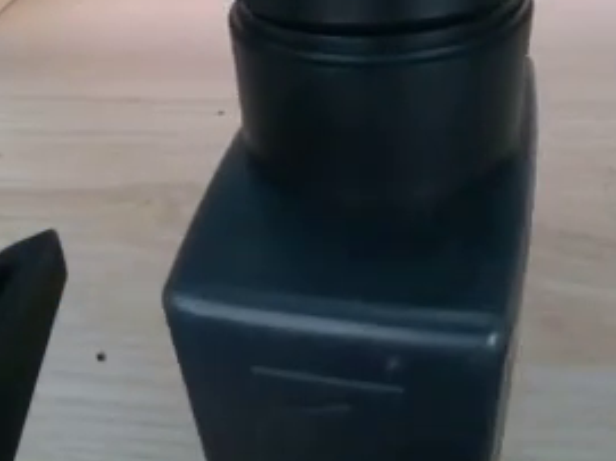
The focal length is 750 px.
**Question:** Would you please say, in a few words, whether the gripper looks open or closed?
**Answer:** It looks open.

**Question:** Point column 344, row 119 to the grey bottle near column 360, row 348, how far, in inches?
**Answer:** 0.9

**Question:** Looking at this photo, what's the depth of the grey bottle near column 360, row 348, in inches?
**Answer:** 2.7

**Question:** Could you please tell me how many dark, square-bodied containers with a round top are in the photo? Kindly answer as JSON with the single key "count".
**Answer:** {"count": 1}

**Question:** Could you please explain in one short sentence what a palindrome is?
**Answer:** A palindrome is a word or phrase that reads the same forwards and backwards.

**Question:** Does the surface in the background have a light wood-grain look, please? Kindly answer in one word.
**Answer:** Yes

